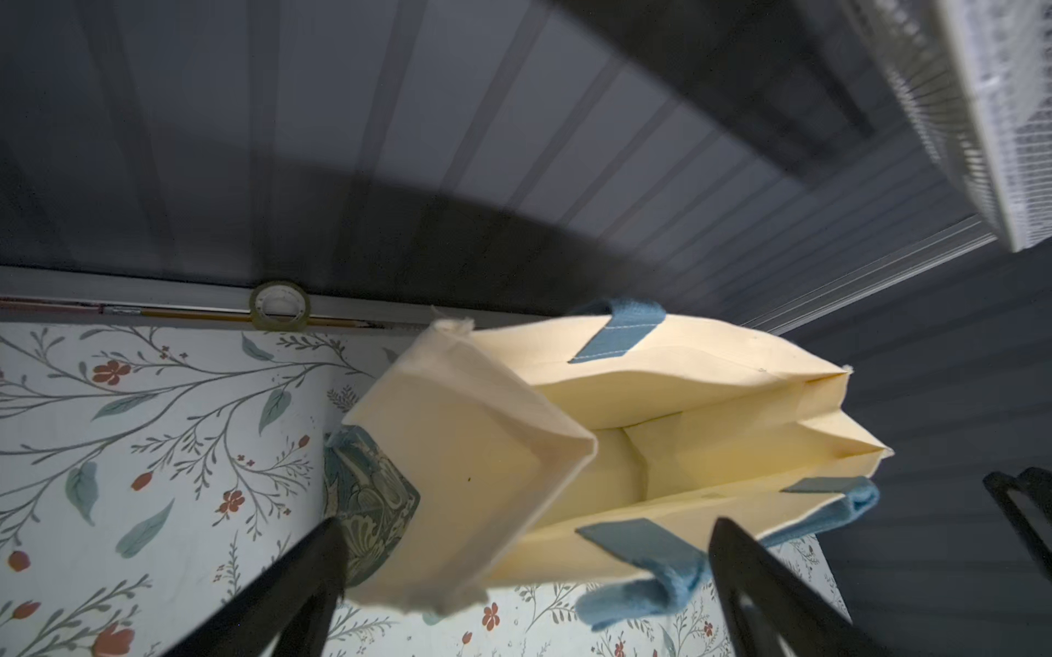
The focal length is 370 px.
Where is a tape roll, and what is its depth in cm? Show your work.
Position in the image: (279, 302)
Edge pixels: (279, 281), (279, 330)
Span in pixels = 330 − 281 = 49 px
True span ≈ 4.2 cm
Distance = focal length × true span ÷ span in pixels = 370 × 4.2 ÷ 49 = 31.7 cm
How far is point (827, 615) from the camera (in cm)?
6.4
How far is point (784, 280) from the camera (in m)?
0.59
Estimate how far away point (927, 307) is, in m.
0.57
